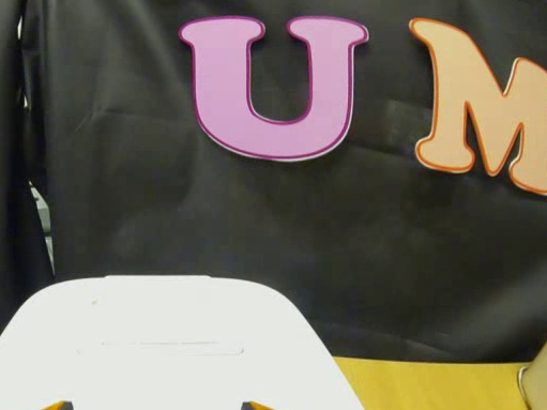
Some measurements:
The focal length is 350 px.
Estimate depth: the surface at (x=48, y=216). Use a full sentence.
=> The camera is separated from the surface at (x=48, y=216) by 55.0 centimetres.
How far apart, point to point, are the surface at (x=245, y=275) and the surface at (x=48, y=216)? Use a full sentence.
=> Measured point to point, the surface at (x=245, y=275) and the surface at (x=48, y=216) are 39.9 centimetres apart.
Of the surface at (x=336, y=148) and the surface at (x=362, y=394), is the latter farther from the camera?
=> no
Which sits in front relative to the camera, the surface at (x=383, y=292) or the surface at (x=69, y=408)? Use a full sentence.
=> The nearer to the camera, of the surface at (x=383, y=292) and the surface at (x=69, y=408), is the surface at (x=69, y=408).
How far is the surface at (x=245, y=275) from where the picture was taken? Use a full sentence.
=> The camera is separated from the surface at (x=245, y=275) by 59.8 centimetres.
i need the depth for the surface at (x=350, y=336)
Use a full sentence.
=> The surface at (x=350, y=336) has a depth from the camera of 62.2 centimetres.
